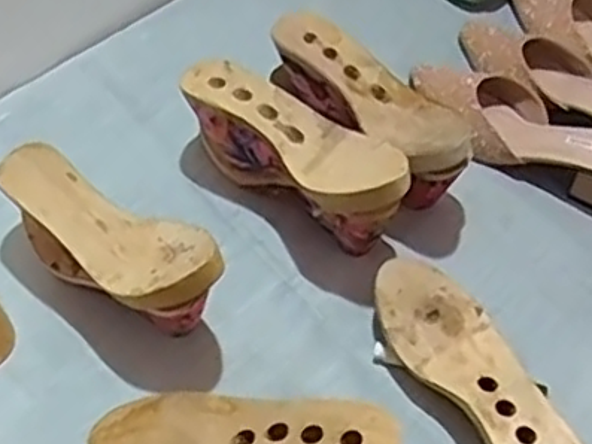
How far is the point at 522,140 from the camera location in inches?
33.94

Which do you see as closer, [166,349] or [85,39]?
[166,349]

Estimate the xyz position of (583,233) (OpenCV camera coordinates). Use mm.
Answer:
(285, 11, 848)

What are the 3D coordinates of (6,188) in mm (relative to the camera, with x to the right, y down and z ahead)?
(-252, -29, 738)

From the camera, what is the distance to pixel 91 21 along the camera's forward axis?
1.00 metres

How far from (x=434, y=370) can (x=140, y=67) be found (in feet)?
1.59

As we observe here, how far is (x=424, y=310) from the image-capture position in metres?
0.74

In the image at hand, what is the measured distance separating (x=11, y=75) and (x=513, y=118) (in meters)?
0.59

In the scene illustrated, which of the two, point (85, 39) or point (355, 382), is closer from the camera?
point (355, 382)

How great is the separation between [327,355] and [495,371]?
15.1cm

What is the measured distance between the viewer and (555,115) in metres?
0.90

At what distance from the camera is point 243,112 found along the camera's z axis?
77.9 cm

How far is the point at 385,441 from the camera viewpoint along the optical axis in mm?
629

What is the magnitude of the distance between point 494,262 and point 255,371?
0.26 meters

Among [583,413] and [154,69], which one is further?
[154,69]

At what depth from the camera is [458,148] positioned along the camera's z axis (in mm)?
723

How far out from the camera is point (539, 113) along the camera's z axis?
2.970 ft

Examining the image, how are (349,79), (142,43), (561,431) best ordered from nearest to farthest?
1. (561,431)
2. (349,79)
3. (142,43)

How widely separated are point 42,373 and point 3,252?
130 mm

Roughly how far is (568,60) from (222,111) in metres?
0.42

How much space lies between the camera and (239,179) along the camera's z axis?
86.1cm

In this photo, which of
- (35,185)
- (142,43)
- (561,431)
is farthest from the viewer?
(142,43)

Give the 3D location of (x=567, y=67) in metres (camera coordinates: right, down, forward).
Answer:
(0.305, -0.173, 0.962)
